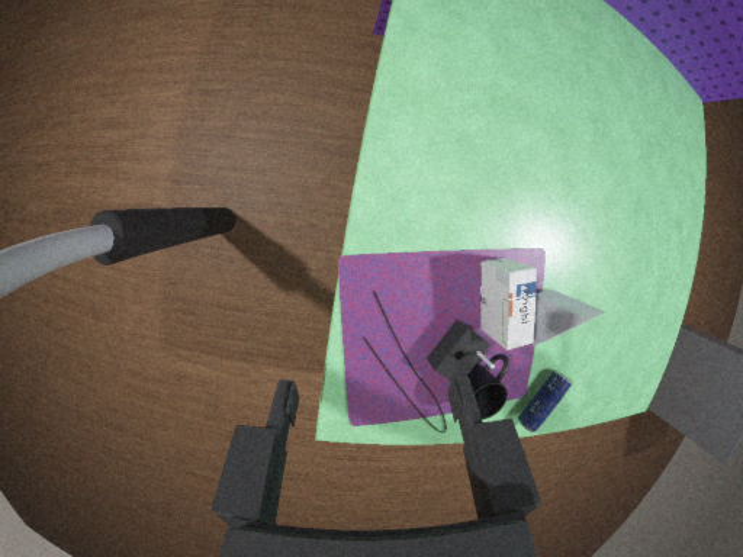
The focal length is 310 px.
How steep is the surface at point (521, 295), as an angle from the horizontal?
0°
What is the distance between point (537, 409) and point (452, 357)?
10.4 inches
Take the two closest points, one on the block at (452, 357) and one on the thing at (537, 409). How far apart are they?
8.4 inches
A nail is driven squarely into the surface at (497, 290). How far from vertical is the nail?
90°
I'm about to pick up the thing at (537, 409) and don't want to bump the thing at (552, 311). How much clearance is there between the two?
2.9 inches
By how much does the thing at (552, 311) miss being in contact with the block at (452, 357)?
4.6 inches
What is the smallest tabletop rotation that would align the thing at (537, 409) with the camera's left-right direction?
57°
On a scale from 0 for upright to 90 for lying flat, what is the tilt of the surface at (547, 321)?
0°
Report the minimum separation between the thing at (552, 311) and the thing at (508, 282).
2.4 inches
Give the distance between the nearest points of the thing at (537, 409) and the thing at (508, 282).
7.1 inches
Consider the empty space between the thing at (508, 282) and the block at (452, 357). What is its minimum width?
0.4 inches
